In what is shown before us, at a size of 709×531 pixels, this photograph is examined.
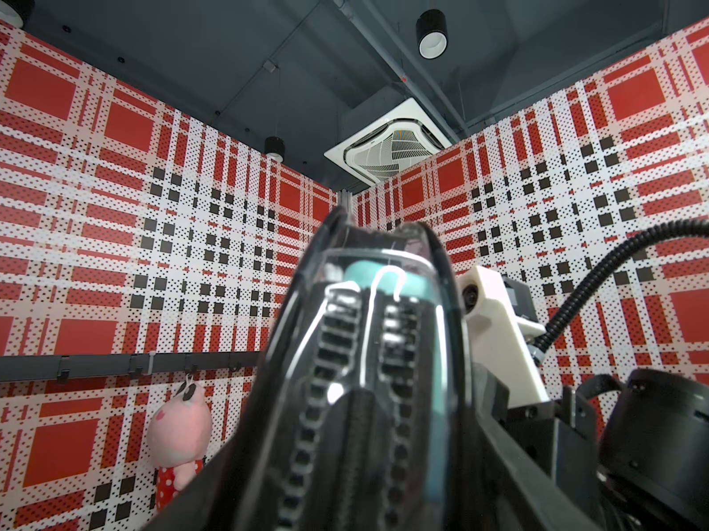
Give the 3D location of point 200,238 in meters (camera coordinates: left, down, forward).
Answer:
(0.320, -0.053, 0.640)

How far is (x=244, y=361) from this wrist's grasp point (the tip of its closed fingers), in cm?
59.4

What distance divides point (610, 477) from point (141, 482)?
0.652 metres

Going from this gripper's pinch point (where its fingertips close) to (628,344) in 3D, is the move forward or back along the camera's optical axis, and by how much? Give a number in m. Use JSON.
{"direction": "forward", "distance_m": 0.372}

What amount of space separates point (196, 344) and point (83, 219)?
270 mm

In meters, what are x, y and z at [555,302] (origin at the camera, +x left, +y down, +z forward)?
(-0.380, 0.065, 0.547)

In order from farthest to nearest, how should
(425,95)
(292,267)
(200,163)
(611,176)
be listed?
(425,95) > (292,267) > (200,163) > (611,176)

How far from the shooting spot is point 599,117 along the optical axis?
55.1 cm

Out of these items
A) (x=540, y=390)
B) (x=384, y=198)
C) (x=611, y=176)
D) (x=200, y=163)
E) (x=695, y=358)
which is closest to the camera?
(x=540, y=390)

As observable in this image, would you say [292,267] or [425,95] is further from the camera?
[425,95]

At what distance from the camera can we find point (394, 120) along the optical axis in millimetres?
2404

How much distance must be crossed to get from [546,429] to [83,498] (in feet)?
2.129

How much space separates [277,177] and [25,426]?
0.631 metres

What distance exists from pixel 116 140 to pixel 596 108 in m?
0.904

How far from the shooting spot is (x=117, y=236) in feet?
1.763

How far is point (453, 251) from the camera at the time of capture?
0.710 m

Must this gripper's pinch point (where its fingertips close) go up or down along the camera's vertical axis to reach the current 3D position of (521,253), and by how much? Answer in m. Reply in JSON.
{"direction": "up", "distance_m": 0.072}

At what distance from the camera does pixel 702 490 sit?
0.121 meters

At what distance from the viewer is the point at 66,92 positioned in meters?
0.523

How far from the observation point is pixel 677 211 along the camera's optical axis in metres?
0.454

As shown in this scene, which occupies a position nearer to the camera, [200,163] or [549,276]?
[549,276]

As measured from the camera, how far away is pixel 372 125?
8.084ft

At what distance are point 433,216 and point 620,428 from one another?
0.650m

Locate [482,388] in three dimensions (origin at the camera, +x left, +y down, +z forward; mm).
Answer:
(-57, 51, 131)

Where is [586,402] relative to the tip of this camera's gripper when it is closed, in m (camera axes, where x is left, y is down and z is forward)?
(-0.092, 0.003, 0.024)

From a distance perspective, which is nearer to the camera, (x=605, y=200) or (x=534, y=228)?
(x=605, y=200)

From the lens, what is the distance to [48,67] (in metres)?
0.514
